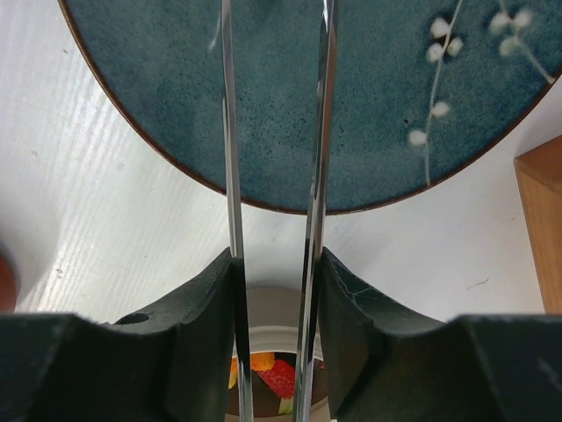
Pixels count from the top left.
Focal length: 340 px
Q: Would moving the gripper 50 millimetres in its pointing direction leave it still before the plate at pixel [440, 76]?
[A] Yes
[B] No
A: [A] Yes
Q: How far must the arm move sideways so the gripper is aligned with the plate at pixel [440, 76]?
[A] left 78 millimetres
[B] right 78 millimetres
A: [B] right 78 millimetres
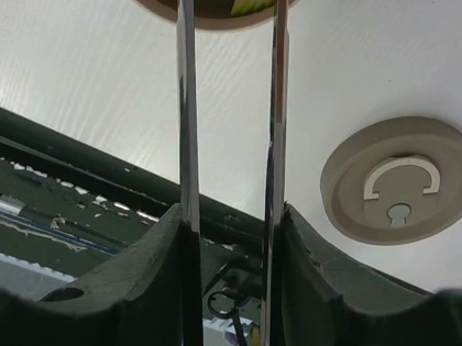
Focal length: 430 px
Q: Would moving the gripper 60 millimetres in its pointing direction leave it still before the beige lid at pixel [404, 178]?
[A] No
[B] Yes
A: [B] Yes
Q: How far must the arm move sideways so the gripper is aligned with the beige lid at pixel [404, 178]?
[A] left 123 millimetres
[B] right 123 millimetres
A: [B] right 123 millimetres
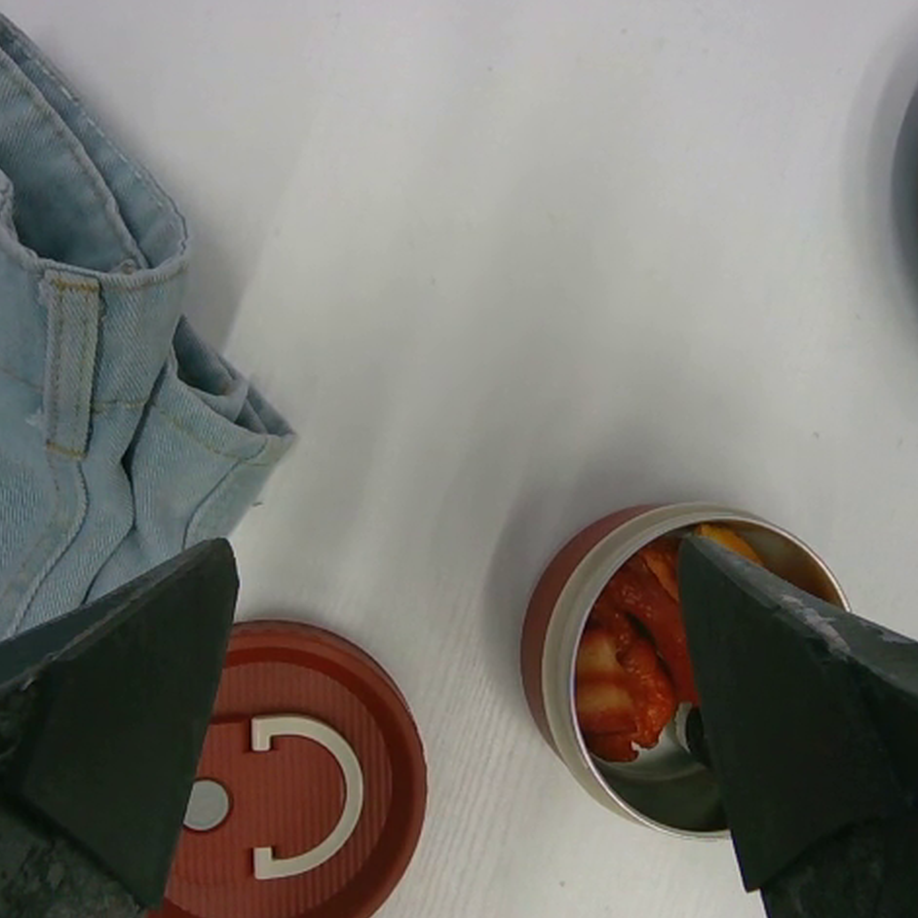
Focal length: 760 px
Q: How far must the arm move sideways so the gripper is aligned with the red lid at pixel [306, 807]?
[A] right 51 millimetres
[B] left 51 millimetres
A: [B] left 51 millimetres
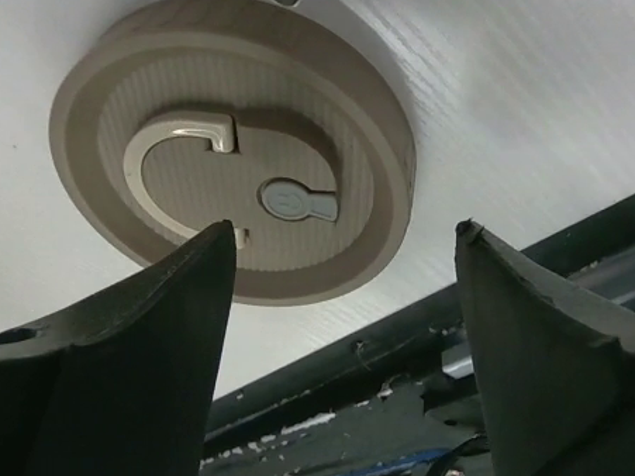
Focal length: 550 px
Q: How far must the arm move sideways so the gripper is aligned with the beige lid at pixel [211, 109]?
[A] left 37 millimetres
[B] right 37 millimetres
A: [A] left 37 millimetres
